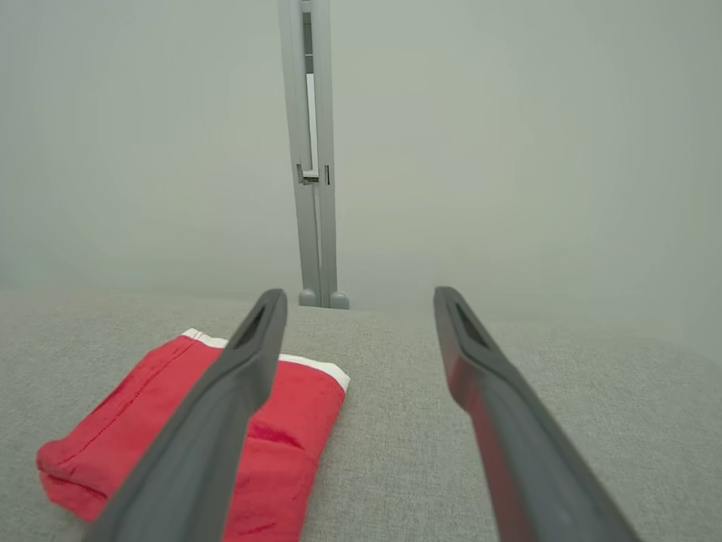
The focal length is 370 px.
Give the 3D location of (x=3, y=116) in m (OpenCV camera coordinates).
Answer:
(-0.759, -0.329, 0.727)

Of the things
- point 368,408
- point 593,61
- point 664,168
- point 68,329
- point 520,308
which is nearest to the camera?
point 368,408

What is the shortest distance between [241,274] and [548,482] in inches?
31.25

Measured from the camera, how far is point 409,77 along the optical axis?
59.4cm

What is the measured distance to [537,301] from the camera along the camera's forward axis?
71.9 centimetres

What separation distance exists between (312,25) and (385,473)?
63.3 cm

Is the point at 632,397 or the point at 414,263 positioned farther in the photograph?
the point at 414,263

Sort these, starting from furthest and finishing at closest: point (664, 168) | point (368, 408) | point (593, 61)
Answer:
point (664, 168) → point (593, 61) → point (368, 408)

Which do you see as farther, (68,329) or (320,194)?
(320,194)

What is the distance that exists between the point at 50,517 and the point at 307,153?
59.3 centimetres

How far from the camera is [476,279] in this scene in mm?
720

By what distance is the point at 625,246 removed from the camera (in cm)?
65.5

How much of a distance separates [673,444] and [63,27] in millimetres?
1041

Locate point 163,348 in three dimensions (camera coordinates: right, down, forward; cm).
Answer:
(-16.6, 6.5, 30.4)

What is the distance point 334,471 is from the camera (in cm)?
25.7

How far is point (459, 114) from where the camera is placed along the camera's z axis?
1.986 ft

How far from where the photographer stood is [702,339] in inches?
27.80

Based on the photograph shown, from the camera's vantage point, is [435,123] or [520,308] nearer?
[435,123]

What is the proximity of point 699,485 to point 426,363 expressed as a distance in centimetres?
21.2

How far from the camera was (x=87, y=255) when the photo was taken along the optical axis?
0.843 meters

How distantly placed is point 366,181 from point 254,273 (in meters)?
0.315

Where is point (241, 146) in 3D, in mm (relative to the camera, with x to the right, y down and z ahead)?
(-222, -232, 682)

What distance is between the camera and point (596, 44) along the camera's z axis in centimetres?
54.0
